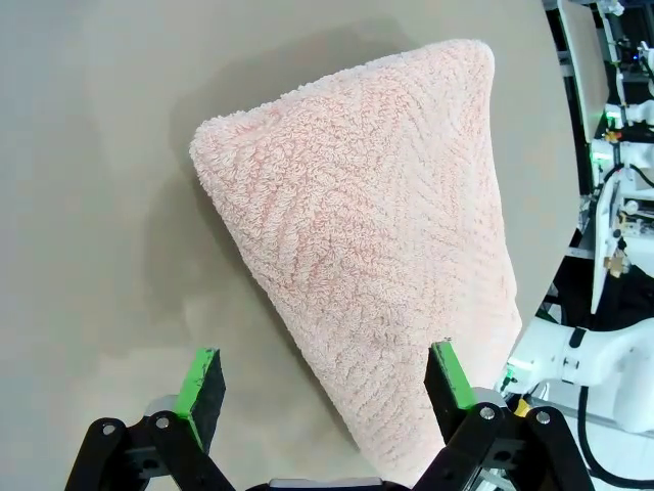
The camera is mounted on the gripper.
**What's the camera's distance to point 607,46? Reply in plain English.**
Around 2215 millimeters.

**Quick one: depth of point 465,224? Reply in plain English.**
The camera is 201 millimeters from point 465,224.

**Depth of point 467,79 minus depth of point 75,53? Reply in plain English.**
Point 467,79 is 68 millimeters farther back.

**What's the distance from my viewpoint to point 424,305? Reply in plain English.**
178 millimeters or so.

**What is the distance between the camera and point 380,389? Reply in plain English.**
174 millimeters from the camera.

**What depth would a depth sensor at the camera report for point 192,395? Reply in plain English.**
Point 192,395 sits about 110 millimeters away.

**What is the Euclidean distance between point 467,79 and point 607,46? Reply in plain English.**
Straight line: 3602 millimeters.

